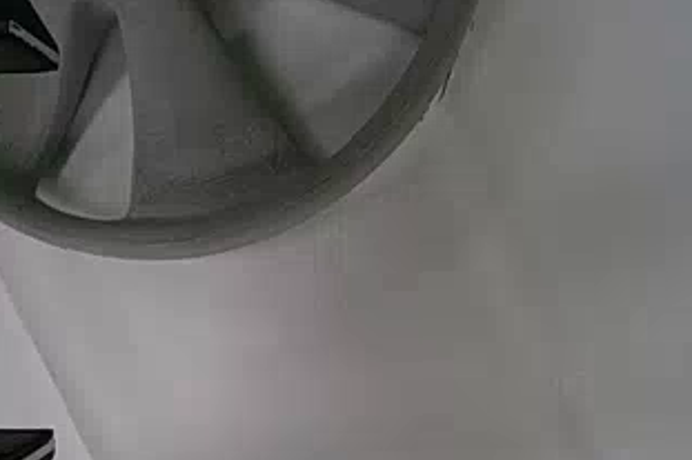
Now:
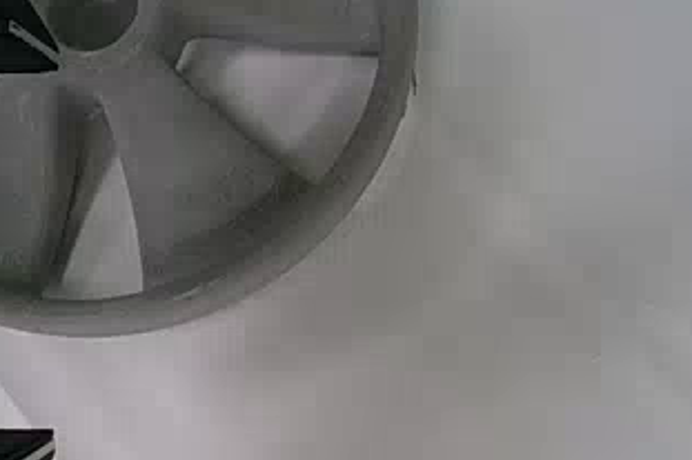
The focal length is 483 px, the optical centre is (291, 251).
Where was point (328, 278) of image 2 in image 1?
[303, 250]
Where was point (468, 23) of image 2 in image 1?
[537, 20]
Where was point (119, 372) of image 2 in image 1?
[96, 276]
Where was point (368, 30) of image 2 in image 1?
[421, 2]
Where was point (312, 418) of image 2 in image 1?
[253, 366]
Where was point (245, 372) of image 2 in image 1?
[206, 310]
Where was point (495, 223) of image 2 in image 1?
[477, 245]
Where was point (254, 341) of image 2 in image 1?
[221, 286]
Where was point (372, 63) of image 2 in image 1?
[415, 40]
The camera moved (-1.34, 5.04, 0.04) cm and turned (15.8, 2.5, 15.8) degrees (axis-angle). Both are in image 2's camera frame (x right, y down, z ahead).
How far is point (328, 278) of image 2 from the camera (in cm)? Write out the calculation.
Match in image 1: (303, 250)
Lens distortion: small
Without the rotation = (303, 250) rotated by (-15.8, -2.5, -15.8) degrees = (300, 384)
Parallax in y = 384 − 278 = 106 px
Pixels from centre = 384 − 251 = 133 px
Depth = (focal length × move down − pixels from centre × move ahead) ÷ parallax = (483 × 5.04 − 133 × 0.04) ÷ 106 = (2434.32 − 5.32) ÷ 106 = 2429 ÷ 106 = 22.9 cm
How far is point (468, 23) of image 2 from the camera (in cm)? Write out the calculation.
Match in image 1: (537, 20)
Lens distortion: small
Without the rotation = (537, 20) rotated by (-15.8, -2.5, -15.8) degrees = (442, 122)
Parallax in y = 122 − 23 = 99 px
Pixels from centre = 122 − 251 = -129 px
Depth = (focal length × move down − pixels from centre × move ahead) ÷ parallax = (483 × 5.04 − (-129) × 0.04) ÷ 99 = (2434.32 − (-5.16)) ÷ 99 = 2439.48 ÷ 99 = 24.6 cm
